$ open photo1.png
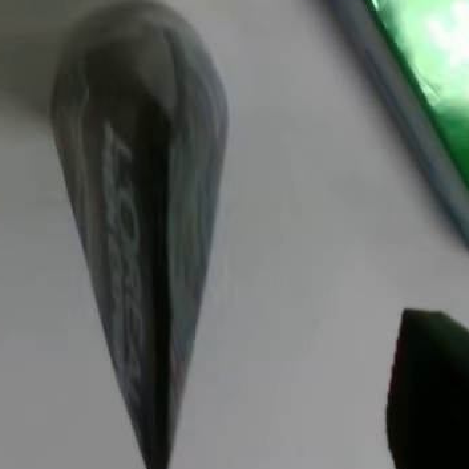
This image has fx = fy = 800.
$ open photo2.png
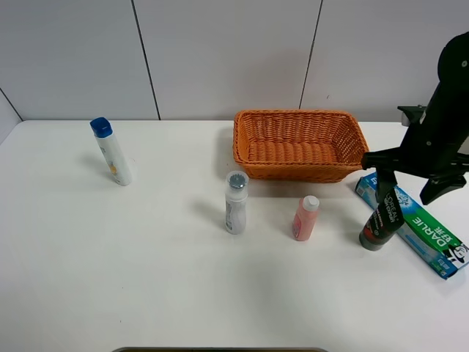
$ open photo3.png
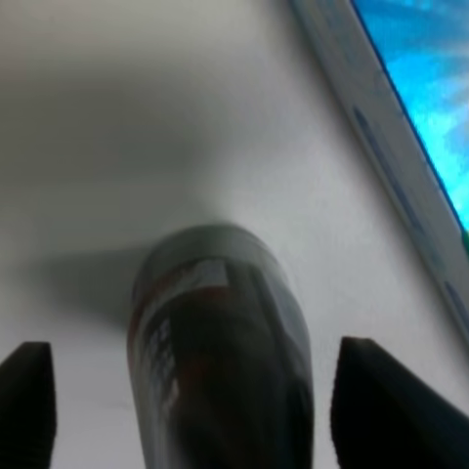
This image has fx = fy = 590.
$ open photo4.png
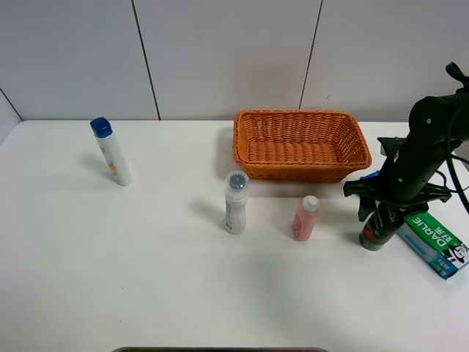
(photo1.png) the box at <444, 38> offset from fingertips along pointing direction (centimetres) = 10.2
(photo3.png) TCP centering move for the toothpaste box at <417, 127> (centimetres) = right 4.5, up 4.8
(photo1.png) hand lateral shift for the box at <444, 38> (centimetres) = right 7.0
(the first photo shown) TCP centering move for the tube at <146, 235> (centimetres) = left 0.5, up 1.6
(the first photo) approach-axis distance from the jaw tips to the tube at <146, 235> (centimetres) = 1.7
